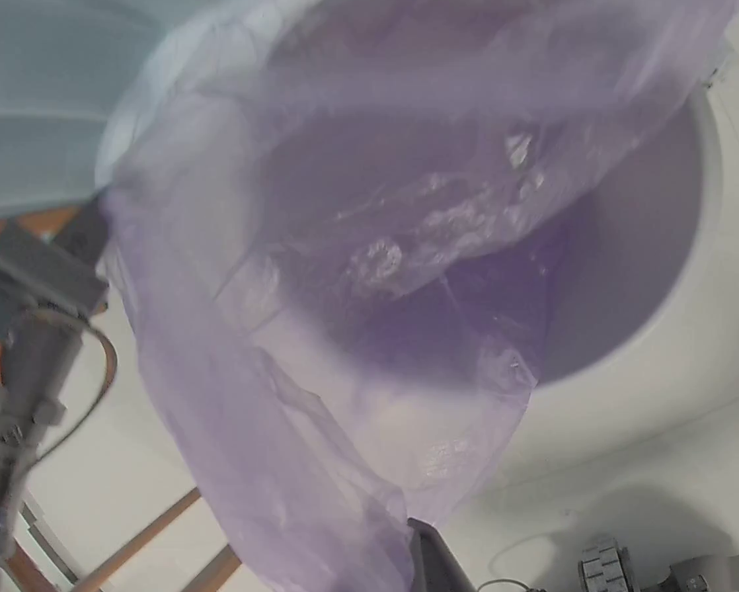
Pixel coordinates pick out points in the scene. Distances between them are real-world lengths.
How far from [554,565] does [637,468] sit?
22.6 cm

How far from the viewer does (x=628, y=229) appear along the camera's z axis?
0.168 metres

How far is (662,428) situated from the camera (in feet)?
1.002

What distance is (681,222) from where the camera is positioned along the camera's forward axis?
122 millimetres

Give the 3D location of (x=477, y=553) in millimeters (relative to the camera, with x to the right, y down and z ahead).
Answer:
(171, 412, 436)

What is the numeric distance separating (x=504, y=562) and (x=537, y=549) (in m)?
0.064

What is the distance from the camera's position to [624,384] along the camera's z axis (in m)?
0.318

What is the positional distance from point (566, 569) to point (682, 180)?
0.584 m

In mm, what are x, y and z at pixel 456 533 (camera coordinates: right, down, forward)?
(134, 372, 446)

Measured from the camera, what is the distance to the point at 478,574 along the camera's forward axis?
1.458 feet

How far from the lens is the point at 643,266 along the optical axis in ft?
0.469

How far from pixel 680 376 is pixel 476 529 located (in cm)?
36.6

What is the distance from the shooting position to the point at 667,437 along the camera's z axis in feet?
1.000

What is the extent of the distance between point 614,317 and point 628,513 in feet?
1.396

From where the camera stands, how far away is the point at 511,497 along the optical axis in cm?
39.9

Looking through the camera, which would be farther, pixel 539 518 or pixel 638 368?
pixel 539 518

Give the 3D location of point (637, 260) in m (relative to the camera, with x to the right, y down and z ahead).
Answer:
(0.140, -0.024, 0.150)

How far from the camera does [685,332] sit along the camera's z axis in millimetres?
282

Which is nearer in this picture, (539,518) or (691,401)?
(691,401)

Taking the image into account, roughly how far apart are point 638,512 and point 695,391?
203 mm
